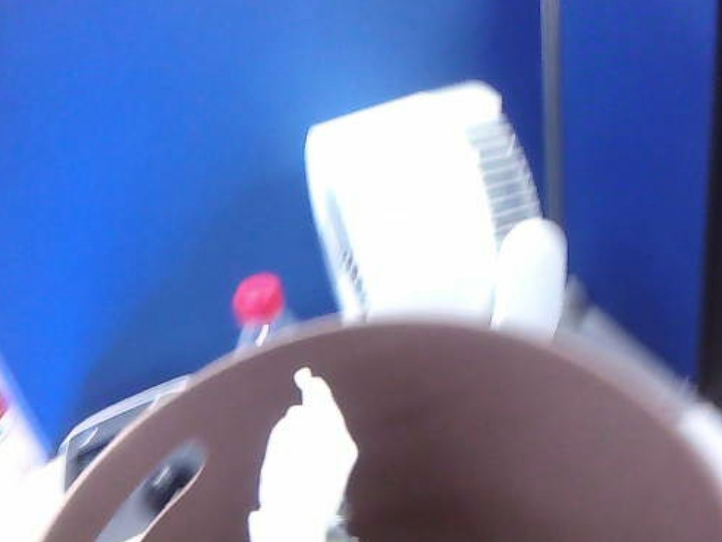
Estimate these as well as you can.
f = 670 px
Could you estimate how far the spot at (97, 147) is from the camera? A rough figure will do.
58 cm
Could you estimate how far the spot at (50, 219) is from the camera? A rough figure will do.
60 cm
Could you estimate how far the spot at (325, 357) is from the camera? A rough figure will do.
27 cm
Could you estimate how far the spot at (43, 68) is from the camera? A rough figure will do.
54 cm
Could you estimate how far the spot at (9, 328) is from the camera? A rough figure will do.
63 cm
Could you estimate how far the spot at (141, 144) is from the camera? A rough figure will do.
59 cm
